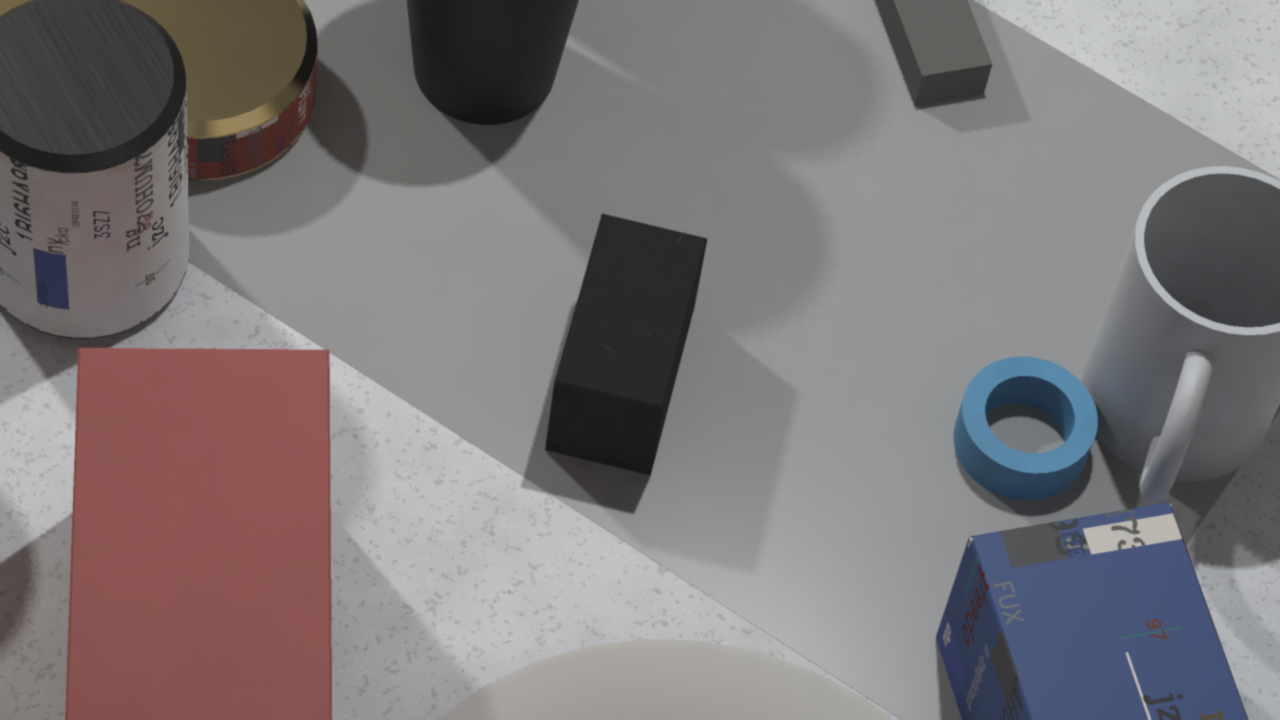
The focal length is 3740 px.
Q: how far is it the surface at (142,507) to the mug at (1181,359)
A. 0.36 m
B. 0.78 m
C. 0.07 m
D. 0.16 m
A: A. 0.36 m
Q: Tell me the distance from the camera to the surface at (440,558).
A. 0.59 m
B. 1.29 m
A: B. 1.29 m
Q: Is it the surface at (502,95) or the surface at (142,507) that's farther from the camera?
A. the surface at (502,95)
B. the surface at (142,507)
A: A. the surface at (502,95)
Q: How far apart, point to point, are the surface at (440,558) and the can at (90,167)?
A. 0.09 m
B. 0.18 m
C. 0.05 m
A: B. 0.18 m
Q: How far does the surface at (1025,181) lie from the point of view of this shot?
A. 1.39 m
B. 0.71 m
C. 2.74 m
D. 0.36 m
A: A. 1.39 m
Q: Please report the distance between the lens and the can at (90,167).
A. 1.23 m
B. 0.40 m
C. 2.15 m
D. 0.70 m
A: A. 1.23 m
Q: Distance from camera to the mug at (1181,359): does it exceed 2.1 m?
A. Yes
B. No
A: B. No
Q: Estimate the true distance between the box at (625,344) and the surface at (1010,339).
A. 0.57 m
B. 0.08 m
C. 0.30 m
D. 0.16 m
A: D. 0.16 m
